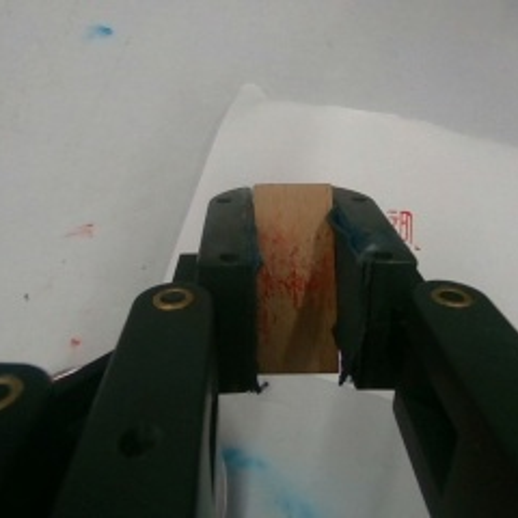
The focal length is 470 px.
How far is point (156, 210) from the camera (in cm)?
18.3
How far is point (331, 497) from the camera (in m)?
0.149
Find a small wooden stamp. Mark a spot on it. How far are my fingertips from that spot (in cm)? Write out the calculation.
Where the fingertips would meet: at (284, 239), depth ≈ 10.8 cm
Small wooden stamp: at (294, 279), depth ≈ 10.2 cm
Ahead = object depth - fingertip depth = 10.2 - 10.8 = -0.6 cm
Right of the fingertips ≈ 0.2 cm
Down from the fingertips ≈ 0.9 cm
Straight-line distance = sqrt(ahead^2 + right^2 + down^2) = sqrt((-0.6)^2 + 0.2^2 + 0.9^2) = 1.1 cm
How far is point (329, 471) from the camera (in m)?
0.151
